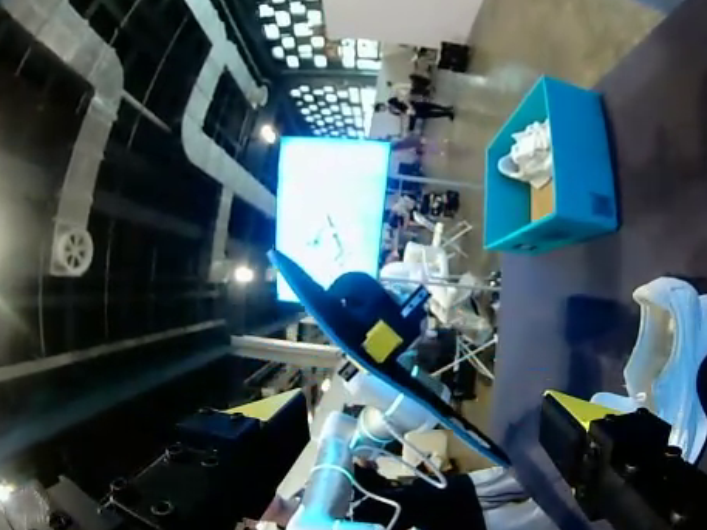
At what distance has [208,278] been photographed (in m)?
6.114

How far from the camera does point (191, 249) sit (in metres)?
5.629

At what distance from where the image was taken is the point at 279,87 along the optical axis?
708.8 cm

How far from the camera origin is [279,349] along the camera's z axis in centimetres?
680.1

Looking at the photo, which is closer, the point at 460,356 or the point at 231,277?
the point at 460,356

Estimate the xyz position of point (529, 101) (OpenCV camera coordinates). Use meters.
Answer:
(0.350, -0.355, 0.550)

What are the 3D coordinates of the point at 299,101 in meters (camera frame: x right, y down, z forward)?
(-1.494, -3.962, 7.226)

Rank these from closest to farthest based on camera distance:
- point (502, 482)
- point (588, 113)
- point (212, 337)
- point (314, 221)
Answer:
point (588, 113)
point (502, 482)
point (314, 221)
point (212, 337)

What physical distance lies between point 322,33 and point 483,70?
371.3 centimetres

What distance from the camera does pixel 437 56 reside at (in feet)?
18.492

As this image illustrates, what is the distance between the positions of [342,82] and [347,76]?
18.5cm

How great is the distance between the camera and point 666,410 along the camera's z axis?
200mm

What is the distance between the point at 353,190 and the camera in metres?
1.842

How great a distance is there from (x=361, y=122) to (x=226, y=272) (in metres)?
4.618

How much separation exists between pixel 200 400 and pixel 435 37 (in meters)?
8.430

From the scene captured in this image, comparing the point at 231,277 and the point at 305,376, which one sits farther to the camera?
the point at 305,376

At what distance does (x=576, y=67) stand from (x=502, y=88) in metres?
1.713

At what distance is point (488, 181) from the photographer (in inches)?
32.04

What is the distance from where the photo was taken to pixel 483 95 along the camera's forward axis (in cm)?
381.1

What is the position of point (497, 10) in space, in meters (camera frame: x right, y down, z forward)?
(1.740, -3.656, 3.206)

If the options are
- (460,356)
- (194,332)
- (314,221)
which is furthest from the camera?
(194,332)

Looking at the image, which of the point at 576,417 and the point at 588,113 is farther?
the point at 588,113

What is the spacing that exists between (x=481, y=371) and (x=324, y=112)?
680.9cm
